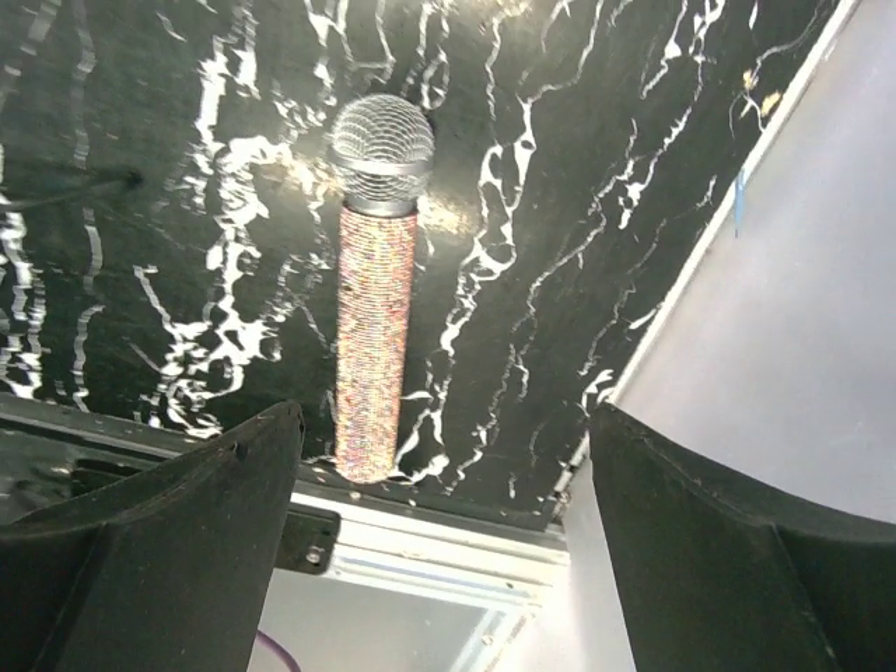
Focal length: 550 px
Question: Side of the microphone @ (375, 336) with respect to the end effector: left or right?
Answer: left

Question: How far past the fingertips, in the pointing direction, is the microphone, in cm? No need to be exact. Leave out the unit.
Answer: 12

